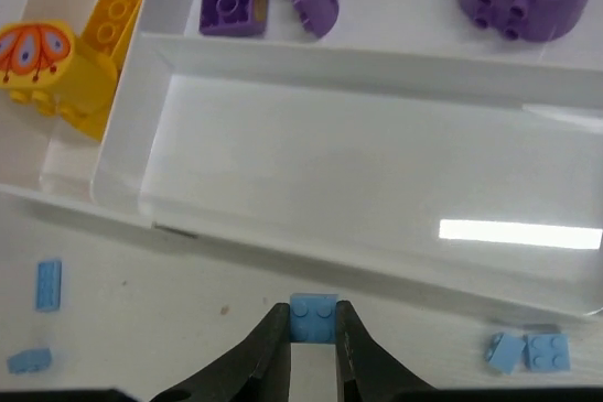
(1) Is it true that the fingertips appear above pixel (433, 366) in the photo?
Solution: Yes.
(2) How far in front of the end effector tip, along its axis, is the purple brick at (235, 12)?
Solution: Roughly 174 millimetres.
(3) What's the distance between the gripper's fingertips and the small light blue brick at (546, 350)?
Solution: It measures 111 millimetres.
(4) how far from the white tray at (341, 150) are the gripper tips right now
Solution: That's about 115 millimetres.
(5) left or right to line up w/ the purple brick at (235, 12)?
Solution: Looks like left.
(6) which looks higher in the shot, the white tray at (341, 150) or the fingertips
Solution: In the shot, the white tray at (341, 150) appears higher than the fingertips.
